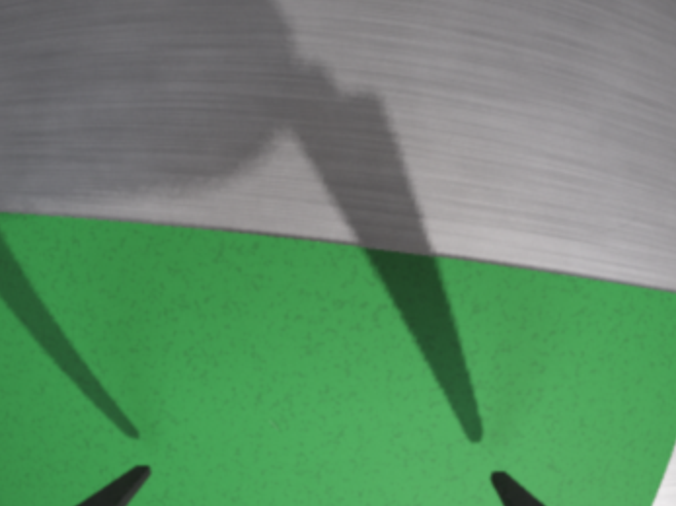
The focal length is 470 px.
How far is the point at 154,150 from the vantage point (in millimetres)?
132

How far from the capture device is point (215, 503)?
13.7 centimetres

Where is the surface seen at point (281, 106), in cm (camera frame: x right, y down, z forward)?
(-1.6, -4.3, 13.0)

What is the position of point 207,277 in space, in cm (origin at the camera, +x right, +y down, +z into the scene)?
(-3.8, 0.7, 13.2)

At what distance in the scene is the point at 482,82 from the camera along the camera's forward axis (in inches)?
5.08

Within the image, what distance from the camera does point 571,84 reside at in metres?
0.13

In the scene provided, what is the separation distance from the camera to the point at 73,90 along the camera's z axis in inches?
5.15

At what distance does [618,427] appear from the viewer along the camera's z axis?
0.13 m

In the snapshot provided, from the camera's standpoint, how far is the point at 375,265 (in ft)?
0.43

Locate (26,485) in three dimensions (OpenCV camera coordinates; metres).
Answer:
(-0.124, 0.090, 0.138)

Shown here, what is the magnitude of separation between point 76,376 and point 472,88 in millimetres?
156

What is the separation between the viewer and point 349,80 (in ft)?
0.42

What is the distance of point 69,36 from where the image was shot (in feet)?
0.43
